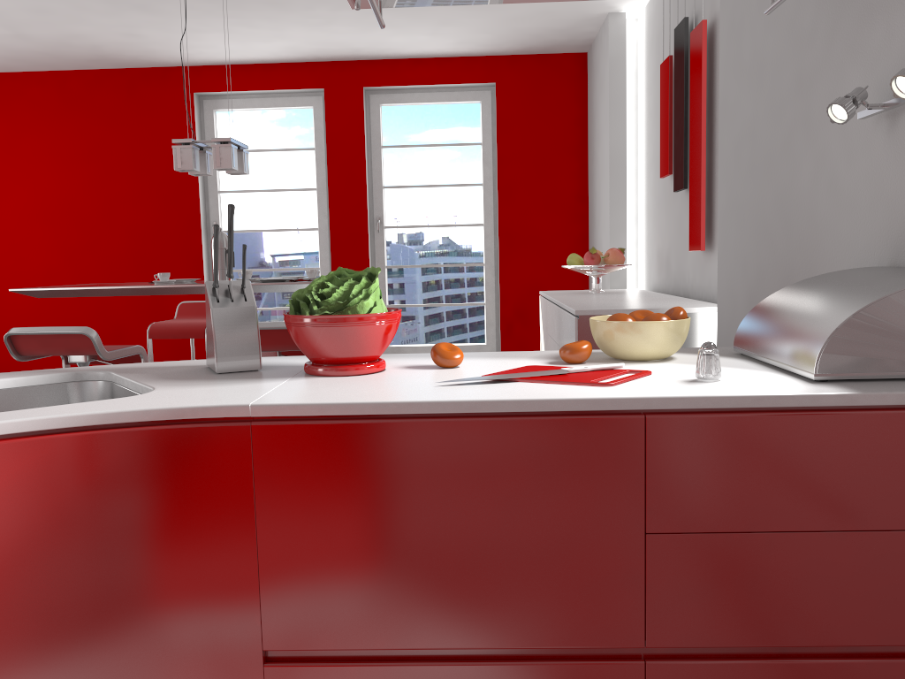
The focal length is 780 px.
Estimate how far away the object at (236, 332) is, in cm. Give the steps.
Edges: (231, 281), (234, 372)
Physical size ≈ 18.6 cm
Apparent size = √((234 − 231)² + (372 − 281)²) = 91 px
Distance from the camera = focal length × physical size ÷ apparent size = 780 × 18.6 ÷ 91 = 159.4 cm
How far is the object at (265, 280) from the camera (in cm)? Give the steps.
Edges: (248, 279), (287, 279)
Physical size ≈ 20.8 cm
Apparent size = 287 − 248 = 39 px
Distance from the camera = focal length × physical size ÷ apparent size = 780 × 20.8 ÷ 39 = 416.0 cm
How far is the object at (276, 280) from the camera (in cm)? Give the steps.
Edges: (251, 279), (300, 279)
Physical size ≈ 24.5 cm
Apparent size = 300 − 251 = 49 px
Distance from the camera = focal length × physical size ÷ apparent size = 780 × 24.5 ÷ 49 = 390.0 cm
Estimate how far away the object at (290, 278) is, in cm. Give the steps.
Edges: (266, 279), (308, 278)
Physical size ≈ 24.1 cm
Apparent size = √((308 − 266)² + (279 − 278)²) = 42 px
Distance from the camera = focal length × physical size ÷ apparent size = 780 × 24.1 ÷ 42 = 447.6 cm
